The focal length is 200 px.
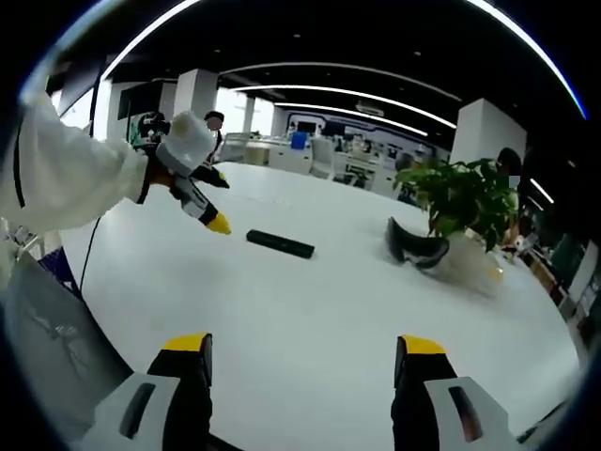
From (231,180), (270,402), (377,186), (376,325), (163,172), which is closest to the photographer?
(270,402)

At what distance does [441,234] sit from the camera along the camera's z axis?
0.405 m

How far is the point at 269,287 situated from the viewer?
312 millimetres

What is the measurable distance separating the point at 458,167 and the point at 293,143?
3.028 metres

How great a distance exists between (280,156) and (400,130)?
368.6 cm

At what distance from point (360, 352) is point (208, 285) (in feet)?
0.822

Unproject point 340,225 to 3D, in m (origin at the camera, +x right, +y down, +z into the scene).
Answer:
(0.111, -0.043, 0.563)

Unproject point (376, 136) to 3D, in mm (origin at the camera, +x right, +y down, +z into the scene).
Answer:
(1941, -2725, 4399)

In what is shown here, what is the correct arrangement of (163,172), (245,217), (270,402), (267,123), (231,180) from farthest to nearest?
1. (267,123)
2. (231,180)
3. (245,217)
4. (163,172)
5. (270,402)

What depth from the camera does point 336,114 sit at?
174.47 inches

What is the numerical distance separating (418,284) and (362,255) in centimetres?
14.8

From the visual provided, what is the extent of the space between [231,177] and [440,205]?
0.872 m

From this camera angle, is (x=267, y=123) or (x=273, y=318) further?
(x=267, y=123)

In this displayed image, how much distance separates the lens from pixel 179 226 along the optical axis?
427mm

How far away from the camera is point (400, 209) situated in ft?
2.817

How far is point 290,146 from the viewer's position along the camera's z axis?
118.19 inches

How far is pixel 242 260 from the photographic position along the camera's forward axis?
0.361m

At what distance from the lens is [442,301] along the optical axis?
12.94 inches

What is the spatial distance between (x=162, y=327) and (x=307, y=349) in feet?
0.650

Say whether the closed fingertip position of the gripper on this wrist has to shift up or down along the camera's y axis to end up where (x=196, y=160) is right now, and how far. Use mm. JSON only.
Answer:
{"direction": "up", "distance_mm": 164}

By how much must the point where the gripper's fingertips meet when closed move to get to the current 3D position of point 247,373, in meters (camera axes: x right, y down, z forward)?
(-0.073, 0.095, 0.055)

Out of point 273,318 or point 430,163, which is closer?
point 273,318

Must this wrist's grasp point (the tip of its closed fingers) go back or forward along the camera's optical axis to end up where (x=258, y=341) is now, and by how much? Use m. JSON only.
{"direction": "forward", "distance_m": 0.097}

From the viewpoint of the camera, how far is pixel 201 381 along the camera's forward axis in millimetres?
63

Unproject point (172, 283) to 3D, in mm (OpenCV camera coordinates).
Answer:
(-215, 71, 273)

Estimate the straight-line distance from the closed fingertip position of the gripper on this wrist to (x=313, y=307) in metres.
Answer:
0.169

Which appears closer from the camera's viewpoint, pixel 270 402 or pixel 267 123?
pixel 270 402
